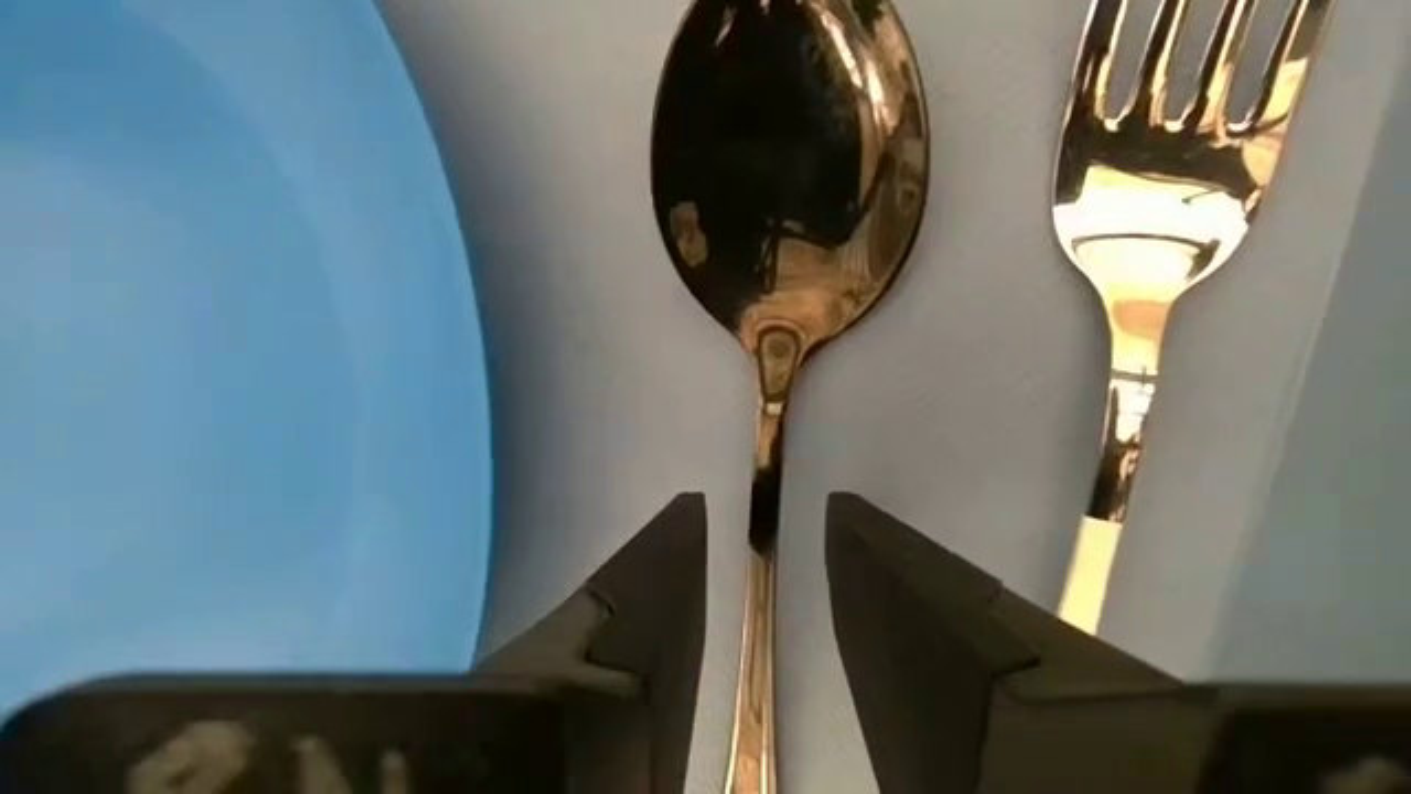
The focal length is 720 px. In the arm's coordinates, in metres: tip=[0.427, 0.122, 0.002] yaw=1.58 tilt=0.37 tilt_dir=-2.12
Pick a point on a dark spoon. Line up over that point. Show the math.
Dark spoon: at (788, 153)
Where the gripper would land: (785, 506)
Offset right in the picture ≈ 0.000 m
Offset up in the picture ≈ 0.054 m
Picture right, in the arm's axes = (cos(yaw), sin(yaw)) = (cos(1.58), sin(1.58)) = (-0.009, 1.000)
Picture up, in the arm's axes = (-sin(yaw), cos(yaw)) = (-1.000, -0.009)
Move = offset right × picture right + offset up × picture up = 0.000 × (-0.009, 1.000) + 0.054 × (-1.000, -0.009) = (-0.054, 0.000) m
Target = tip + move = (0.427, 0.122) + (-0.054, 0.000) = (0.373, 0.122) m
Length of the move = √((-0.054)² + 0.000²) = 0.054 m
Lined up before the move (within 0.02 m)? 0.054 ≥ 0.02, so no
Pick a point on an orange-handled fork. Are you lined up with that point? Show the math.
Orange-handled fork: at (1156, 179)
Where the gripper would land: (785, 506)
Offset right in the picture ≈ 0.049 m
Offset up in the picture ≈ 0.050 m
Picture right, in the arm's axes = (cos(yaw), sin(yaw)) = (cos(1.58), sin(1.58)) = (-0.009, 1.000)
Picture up, in the arm's axes = (-sin(yaw), cos(yaw)) = (-1.000, -0.009)
Move = offset right × picture right + offset up × picture up = 0.049 × (-0.009, 1.000) + 0.050 × (-1.000, -0.009) = (-0.050, 0.049) m
Target = tip + move = (0.427, 0.122) + (-0.050, 0.049) = (0.377, 0.171) m
Length of the move = √((-0.050)² + 0.049²) = 0.070 m
Lined up (within 0.02 m)? 0.070 ≥ 0.02, so no
